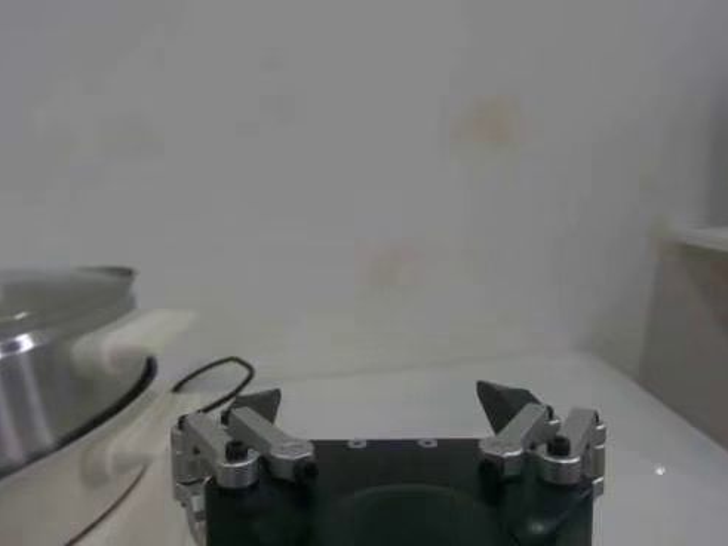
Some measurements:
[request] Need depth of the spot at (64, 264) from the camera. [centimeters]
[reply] The spot at (64, 264) sits about 65.6 centimeters away.
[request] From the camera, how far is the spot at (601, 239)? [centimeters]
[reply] Looks like 66.0 centimeters.
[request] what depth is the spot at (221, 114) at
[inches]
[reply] Around 24.3 inches.
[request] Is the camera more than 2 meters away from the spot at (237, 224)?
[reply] no
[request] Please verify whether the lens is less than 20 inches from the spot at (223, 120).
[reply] no
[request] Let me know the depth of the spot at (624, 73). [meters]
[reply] Around 0.621 meters.
